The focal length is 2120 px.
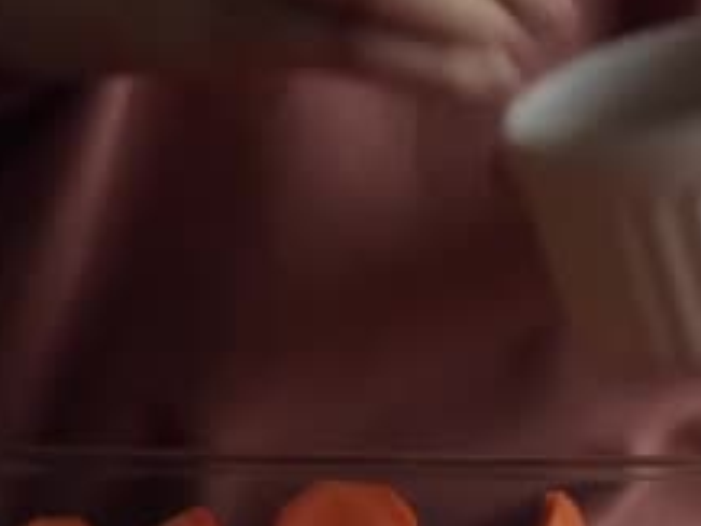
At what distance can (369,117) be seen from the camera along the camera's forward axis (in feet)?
1.99

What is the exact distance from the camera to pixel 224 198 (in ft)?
2.00

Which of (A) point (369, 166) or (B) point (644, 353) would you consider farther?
(A) point (369, 166)

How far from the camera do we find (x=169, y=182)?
621 mm

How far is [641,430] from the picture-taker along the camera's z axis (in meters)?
0.58

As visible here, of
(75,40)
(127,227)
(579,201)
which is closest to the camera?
(579,201)

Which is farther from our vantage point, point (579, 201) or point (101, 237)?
point (101, 237)

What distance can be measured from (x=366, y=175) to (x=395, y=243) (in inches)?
0.9

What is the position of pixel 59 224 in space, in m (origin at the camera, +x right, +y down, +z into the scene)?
(-0.08, -0.01, 0.60)

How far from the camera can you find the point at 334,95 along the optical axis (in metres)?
0.61

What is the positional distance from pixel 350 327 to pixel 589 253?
19 cm

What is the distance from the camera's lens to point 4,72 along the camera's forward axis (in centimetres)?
56

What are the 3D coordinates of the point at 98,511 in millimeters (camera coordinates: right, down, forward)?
(-63, 63, 534)

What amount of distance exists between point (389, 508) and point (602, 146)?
15cm

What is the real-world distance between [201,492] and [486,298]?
0.35 feet

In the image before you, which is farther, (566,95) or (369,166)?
(369,166)

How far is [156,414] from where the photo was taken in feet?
1.97

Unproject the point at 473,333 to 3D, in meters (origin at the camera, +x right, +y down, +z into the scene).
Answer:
(0.03, 0.02, 0.59)

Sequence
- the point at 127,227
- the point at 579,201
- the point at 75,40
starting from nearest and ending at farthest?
the point at 579,201 < the point at 75,40 < the point at 127,227

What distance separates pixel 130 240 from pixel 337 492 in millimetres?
140

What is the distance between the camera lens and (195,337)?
1.96 feet

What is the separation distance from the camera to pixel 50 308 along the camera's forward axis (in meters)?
0.60

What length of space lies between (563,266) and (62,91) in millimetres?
238
